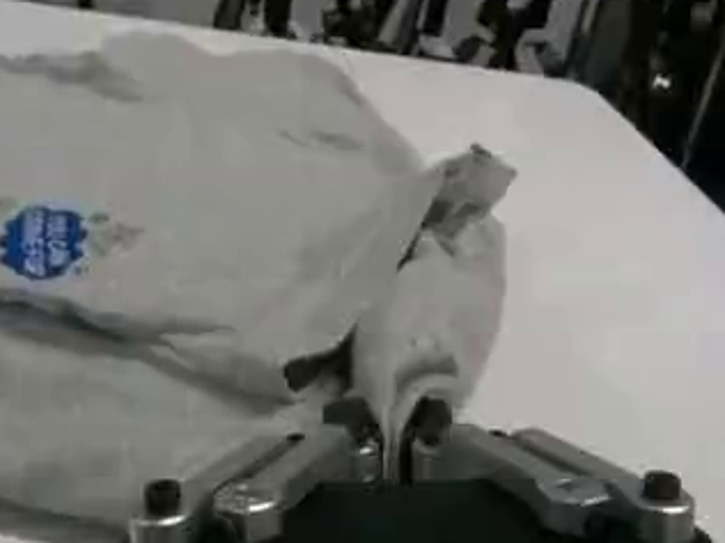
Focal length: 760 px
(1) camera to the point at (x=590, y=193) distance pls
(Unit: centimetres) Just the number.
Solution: 49.4
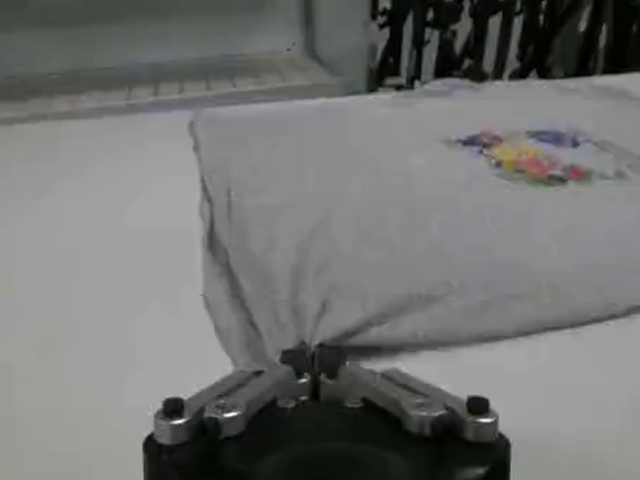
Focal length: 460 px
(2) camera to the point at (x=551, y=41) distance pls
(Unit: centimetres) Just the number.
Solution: 144.2
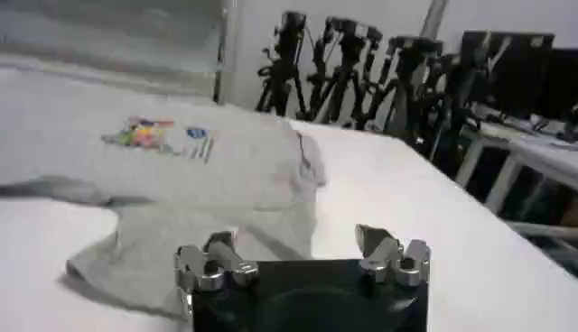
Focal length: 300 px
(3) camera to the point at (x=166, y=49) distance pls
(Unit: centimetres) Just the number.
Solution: 122.1
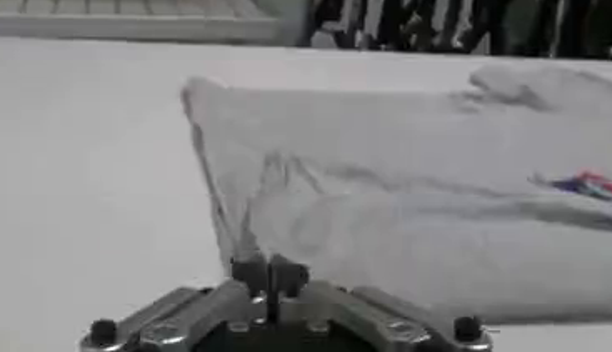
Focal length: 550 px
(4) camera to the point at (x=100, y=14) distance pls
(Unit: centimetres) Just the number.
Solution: 98.8
